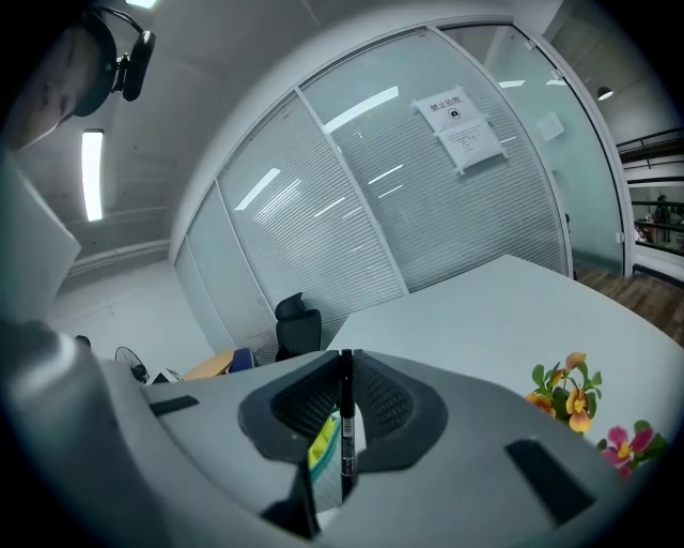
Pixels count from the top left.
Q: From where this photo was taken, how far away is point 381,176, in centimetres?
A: I'd say 81.2 cm.
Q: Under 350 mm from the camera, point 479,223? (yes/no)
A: no
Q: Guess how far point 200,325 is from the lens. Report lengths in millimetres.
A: It's 2175 mm away.
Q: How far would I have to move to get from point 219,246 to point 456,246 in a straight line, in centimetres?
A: Looks like 203.0 cm.
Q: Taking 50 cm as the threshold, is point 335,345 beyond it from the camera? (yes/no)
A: yes
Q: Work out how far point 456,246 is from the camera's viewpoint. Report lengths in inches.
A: Depth: 30.4 in.
